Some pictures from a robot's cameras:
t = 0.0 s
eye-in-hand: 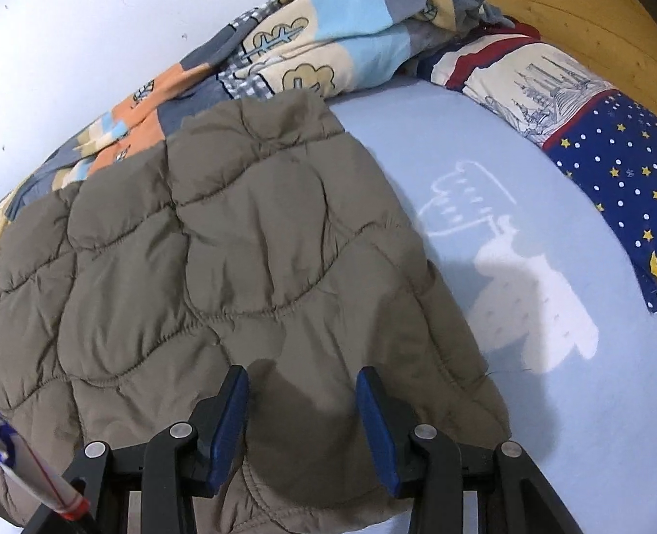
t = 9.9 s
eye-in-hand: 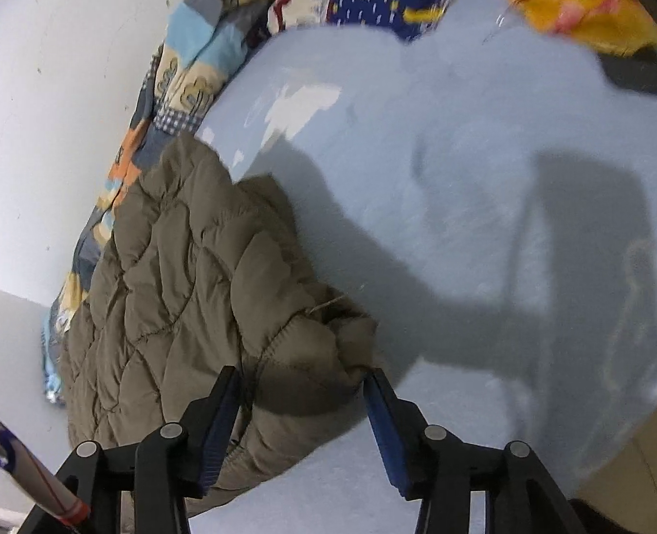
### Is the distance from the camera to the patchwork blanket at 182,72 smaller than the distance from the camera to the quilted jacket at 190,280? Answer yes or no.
no

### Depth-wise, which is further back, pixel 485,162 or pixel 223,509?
pixel 223,509

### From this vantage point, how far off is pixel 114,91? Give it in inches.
That's 30.1 inches.

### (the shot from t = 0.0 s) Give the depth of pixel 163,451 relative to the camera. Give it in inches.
It's roughly 2.2 inches from the lens.

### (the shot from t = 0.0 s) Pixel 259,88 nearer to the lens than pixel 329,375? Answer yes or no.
no

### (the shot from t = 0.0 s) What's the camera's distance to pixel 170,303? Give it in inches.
Around 5.5 inches.

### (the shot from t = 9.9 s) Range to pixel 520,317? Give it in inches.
Looks like 5.1 inches.

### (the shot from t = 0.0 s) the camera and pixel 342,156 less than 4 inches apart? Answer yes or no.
no

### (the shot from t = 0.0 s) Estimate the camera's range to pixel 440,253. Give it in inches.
The camera is 9.3 inches from pixel 440,253.

